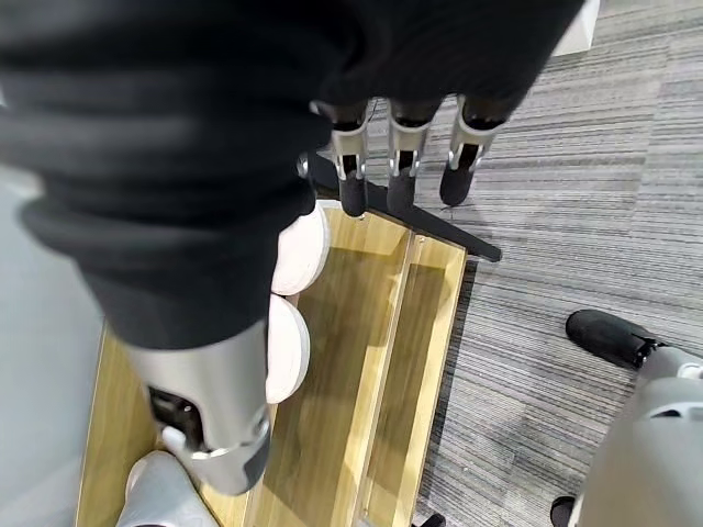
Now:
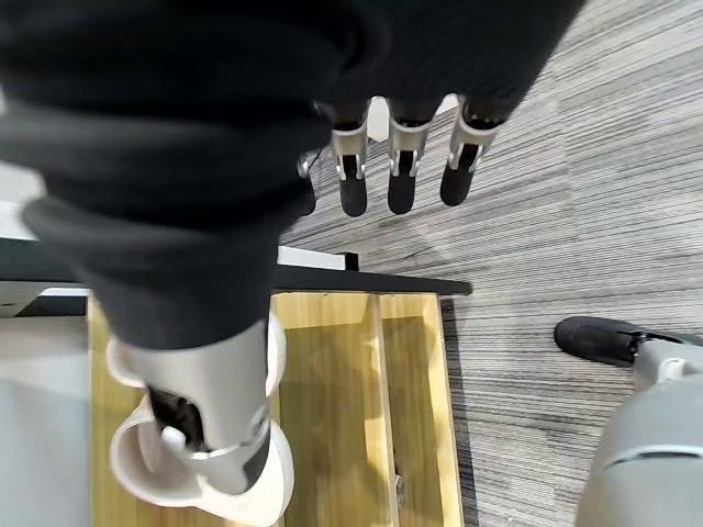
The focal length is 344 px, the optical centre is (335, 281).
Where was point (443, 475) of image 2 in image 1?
[417, 416]
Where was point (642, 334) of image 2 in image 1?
[655, 342]
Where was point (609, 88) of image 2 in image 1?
out of view
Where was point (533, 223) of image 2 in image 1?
[587, 206]
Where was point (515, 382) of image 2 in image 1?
[512, 355]
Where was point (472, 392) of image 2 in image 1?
[467, 353]
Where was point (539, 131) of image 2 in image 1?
[630, 110]
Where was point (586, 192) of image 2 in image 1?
[654, 189]
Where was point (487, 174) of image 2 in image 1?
[557, 141]
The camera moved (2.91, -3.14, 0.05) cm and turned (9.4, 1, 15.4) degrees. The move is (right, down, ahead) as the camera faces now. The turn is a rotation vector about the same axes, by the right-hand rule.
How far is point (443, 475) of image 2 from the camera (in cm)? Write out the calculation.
Match in image 1: (417, 416)
Lens distortion: small
Corrected for the turn = (417, 416) rotated by (-9.4, -1, -15.4) degrees = (460, 456)
Disparity in y = 456 - 475 = -19 px
Pixels from centre = 456 - 281 = 175 px
Depth = (focal length · move down - pixels from centre · move ahead) / disparity = (344 · (-3.14) - 175 · 0.05) / (-19) = (-1080.16 - 8.75) / (-19) = -1088.91 / (-19) = 57.3 cm
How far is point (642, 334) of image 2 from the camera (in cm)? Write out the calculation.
Match in image 1: (655, 342)
Lens distortion: small
Corrected for the turn = (655, 342) rotated by (-9.4, -1, -15.4) degrees = (663, 311)
Disparity in y = 311 - 334 = -23 px
Pixels from centre = 311 - 281 = 30 px
Depth = (focal length · move down - pixels from centre · move ahead) / disparity = (344 · (-3.14) - 30 · 0.05) / (-23) = (-1080.16 - 1.5) / (-23) = -1081.66 / (-23) = 47.0 cm
